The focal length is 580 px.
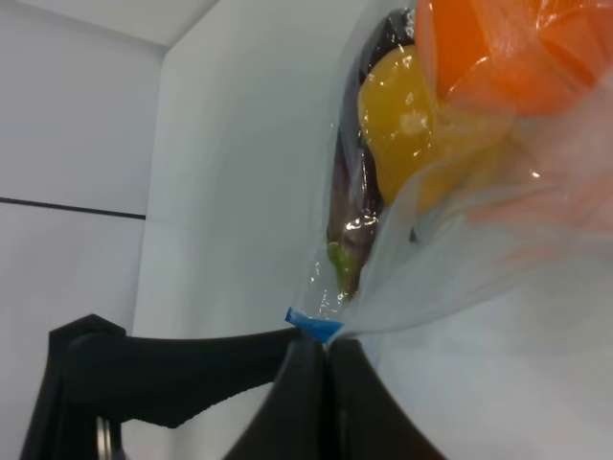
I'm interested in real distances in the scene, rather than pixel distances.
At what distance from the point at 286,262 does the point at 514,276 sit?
218 millimetres

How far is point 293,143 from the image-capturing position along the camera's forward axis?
47.0 cm

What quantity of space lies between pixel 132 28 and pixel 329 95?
0.416 metres

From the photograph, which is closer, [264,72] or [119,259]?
[264,72]

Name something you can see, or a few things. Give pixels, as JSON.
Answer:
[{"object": "purple eggplant", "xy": [344, 211]}, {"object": "bag", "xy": [461, 221]}, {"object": "yellow fruit", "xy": [403, 115]}]

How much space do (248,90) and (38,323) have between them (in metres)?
0.397

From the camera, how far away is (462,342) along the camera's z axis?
29.7 centimetres

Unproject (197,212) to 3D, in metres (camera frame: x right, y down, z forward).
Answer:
(-0.120, -0.020, 0.633)

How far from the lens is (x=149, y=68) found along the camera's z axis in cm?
78.8

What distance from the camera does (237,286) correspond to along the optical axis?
53.0 cm

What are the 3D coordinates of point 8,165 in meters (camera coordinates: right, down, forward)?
(-0.351, -0.077, 0.689)

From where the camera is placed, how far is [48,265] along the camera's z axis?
71.9cm

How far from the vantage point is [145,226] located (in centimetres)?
79.0

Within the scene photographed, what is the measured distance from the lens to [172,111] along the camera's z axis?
2.440 feet

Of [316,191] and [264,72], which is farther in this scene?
[264,72]

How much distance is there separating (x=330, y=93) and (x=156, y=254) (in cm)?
39.3

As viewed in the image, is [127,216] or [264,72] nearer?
[264,72]

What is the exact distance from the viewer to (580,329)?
244 mm
